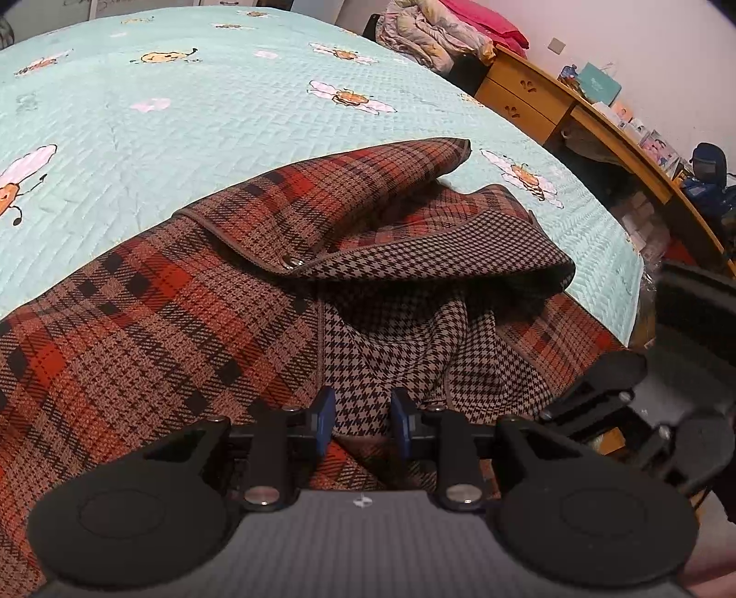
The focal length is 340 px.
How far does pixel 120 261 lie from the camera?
0.139m

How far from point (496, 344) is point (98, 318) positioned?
0.237m

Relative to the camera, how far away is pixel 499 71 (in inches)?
46.40

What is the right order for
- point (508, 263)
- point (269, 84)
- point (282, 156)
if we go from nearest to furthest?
point (508, 263), point (282, 156), point (269, 84)

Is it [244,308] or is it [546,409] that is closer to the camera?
[244,308]

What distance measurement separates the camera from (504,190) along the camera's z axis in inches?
12.65

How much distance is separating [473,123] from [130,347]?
2.417ft

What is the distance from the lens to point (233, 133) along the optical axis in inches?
11.86

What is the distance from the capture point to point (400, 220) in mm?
281

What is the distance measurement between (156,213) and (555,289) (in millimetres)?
318

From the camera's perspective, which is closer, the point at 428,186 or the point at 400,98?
the point at 428,186

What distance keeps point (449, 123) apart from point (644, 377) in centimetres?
56.6

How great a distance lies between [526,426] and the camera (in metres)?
0.084

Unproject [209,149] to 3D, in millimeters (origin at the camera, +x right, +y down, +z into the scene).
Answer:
(-144, -153, 272)

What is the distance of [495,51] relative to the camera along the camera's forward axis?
3.711 ft

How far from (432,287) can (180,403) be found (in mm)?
155

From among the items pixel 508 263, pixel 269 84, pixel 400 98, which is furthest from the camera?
pixel 400 98

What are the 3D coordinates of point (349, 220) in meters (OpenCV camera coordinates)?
(-0.008, -0.059, 0.214)

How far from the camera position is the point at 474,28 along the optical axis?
1.100 metres

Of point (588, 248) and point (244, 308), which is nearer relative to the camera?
point (244, 308)

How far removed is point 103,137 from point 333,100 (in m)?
0.331

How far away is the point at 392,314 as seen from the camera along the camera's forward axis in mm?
202

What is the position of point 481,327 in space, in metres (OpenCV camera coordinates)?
(0.079, 0.010, 0.218)
